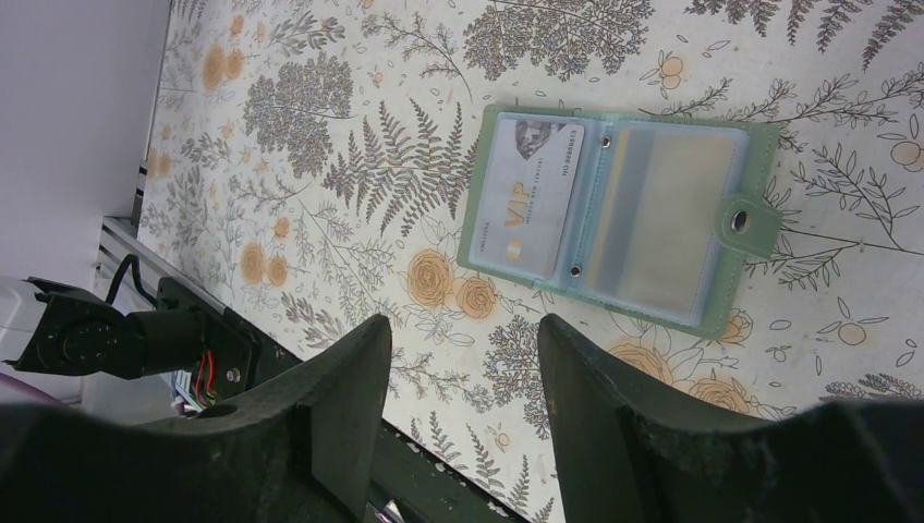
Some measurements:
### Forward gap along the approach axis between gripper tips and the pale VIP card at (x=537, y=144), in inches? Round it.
6

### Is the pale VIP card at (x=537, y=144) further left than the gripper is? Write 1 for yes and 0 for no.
0

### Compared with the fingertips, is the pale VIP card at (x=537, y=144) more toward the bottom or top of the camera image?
top

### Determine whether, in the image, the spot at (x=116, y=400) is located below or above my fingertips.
below

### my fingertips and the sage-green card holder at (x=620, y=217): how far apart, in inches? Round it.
5

